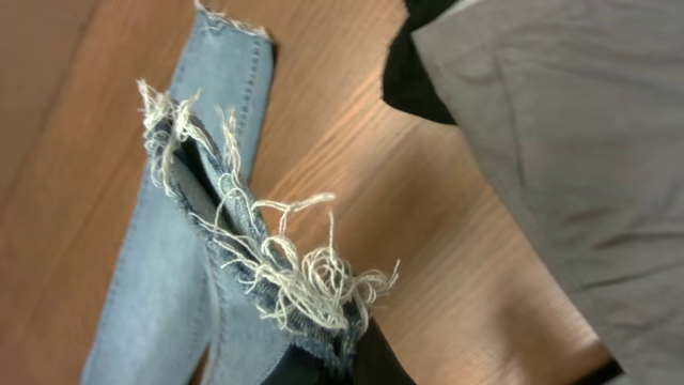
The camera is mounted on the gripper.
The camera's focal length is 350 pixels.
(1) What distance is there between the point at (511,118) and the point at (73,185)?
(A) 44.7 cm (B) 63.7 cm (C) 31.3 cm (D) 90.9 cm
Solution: B
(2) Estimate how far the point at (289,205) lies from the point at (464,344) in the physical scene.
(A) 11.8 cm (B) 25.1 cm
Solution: B
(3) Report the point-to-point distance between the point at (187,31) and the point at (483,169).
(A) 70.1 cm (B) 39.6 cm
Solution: B
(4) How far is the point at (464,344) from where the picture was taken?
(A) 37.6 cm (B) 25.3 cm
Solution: A
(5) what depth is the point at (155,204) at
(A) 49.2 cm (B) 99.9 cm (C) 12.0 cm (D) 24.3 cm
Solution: A
